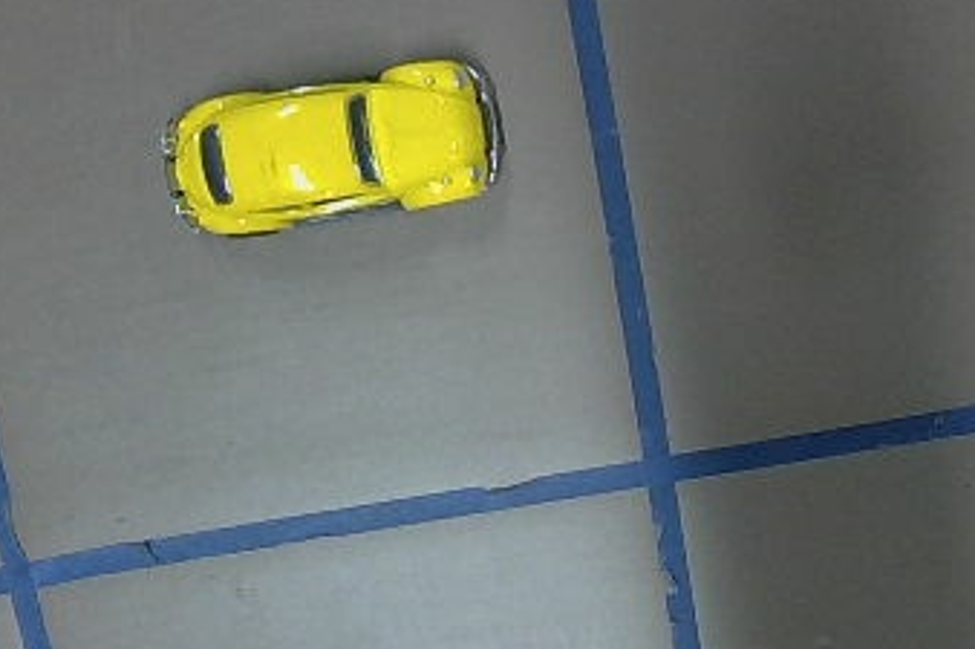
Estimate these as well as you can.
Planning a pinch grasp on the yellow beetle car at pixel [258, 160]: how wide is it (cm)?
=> Roughly 4.1 centimetres.
